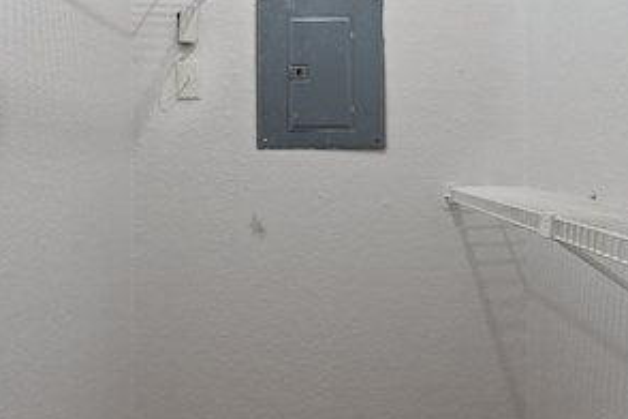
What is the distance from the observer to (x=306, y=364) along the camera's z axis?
1870 millimetres

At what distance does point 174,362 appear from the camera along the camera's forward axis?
1.87m

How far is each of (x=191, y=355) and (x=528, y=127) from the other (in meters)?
1.24

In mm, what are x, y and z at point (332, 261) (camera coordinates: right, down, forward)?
(55, 150, 1842)

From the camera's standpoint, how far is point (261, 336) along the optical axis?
186cm

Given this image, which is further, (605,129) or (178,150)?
(178,150)

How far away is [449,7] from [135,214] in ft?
3.77

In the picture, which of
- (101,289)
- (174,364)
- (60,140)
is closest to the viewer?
(60,140)

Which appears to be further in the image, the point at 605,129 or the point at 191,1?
the point at 191,1

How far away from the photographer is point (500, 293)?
186 cm

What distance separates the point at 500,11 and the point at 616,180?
0.74 m

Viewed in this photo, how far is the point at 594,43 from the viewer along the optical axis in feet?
4.46

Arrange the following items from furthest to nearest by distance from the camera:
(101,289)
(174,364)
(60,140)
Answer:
(174,364) → (101,289) → (60,140)

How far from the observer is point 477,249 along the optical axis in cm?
184

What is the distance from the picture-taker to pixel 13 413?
3.73ft

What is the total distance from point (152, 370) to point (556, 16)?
155 centimetres

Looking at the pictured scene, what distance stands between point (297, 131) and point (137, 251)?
60 centimetres

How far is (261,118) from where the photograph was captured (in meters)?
1.80

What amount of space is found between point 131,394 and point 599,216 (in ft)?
4.68

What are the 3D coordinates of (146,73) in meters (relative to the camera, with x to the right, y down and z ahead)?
(-0.51, -0.42, 1.79)

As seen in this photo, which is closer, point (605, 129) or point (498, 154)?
point (605, 129)

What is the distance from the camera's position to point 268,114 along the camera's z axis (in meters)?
1.80

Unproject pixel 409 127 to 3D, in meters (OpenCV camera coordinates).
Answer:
(0.29, -0.26, 1.81)
